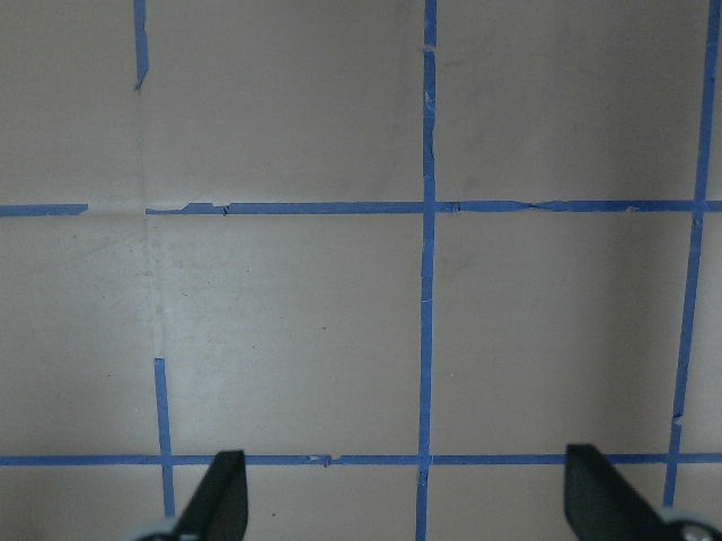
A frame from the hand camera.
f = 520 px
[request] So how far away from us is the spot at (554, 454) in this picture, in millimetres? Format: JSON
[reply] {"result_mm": 501}
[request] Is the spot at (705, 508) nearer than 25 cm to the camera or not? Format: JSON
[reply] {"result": false}
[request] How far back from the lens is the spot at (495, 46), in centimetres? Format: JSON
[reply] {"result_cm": 44.2}
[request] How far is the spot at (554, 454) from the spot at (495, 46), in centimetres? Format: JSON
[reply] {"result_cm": 37.7}
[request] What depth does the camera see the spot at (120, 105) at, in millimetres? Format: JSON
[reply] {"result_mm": 452}
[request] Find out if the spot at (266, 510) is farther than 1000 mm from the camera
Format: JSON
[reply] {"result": false}
